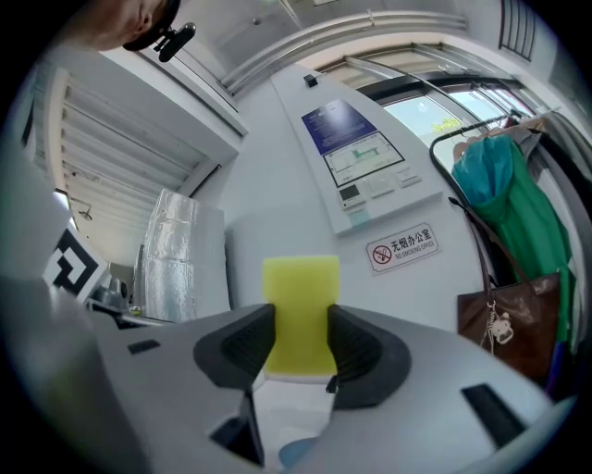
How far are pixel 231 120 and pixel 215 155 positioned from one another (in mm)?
378

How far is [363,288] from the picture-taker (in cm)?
44.1

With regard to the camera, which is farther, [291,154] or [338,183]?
[291,154]

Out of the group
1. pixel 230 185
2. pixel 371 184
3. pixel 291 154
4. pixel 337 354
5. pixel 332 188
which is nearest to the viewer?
pixel 337 354

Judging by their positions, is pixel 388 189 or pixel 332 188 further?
pixel 332 188

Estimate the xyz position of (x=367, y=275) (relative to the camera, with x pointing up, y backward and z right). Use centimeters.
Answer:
(-13.4, -44.6, 23.3)

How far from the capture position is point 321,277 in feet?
0.357

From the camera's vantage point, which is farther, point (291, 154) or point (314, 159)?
point (291, 154)

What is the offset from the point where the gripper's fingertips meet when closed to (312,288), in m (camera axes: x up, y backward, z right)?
(0.012, -0.001, 0.017)

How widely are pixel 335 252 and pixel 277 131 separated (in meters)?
0.987

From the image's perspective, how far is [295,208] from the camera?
64.9 cm

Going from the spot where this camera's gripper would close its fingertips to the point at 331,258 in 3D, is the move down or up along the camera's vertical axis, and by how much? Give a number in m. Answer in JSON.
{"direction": "up", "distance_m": 0.035}

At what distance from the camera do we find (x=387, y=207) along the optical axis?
42.4 cm

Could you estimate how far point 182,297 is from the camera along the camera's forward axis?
1.364 ft

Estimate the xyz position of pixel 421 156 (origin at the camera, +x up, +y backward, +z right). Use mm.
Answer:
(309, -396, 470)

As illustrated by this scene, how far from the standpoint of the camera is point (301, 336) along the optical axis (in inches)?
3.93

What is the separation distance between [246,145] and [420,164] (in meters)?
1.274

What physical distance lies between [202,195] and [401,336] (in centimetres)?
166.4

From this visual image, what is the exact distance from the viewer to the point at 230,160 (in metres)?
1.130

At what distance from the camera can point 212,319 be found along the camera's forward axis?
0.065m

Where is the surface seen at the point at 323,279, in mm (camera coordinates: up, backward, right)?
(-34, -108, 19)

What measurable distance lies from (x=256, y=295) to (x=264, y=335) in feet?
1.991

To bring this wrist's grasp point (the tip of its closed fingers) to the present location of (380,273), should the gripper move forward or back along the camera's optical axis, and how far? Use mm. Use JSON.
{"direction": "forward", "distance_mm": 321}

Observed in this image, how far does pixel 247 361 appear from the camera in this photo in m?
0.064

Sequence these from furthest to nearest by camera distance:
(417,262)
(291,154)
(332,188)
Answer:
(291,154)
(332,188)
(417,262)

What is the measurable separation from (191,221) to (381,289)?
0.835 meters

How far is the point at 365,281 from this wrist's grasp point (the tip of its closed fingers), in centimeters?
42.3
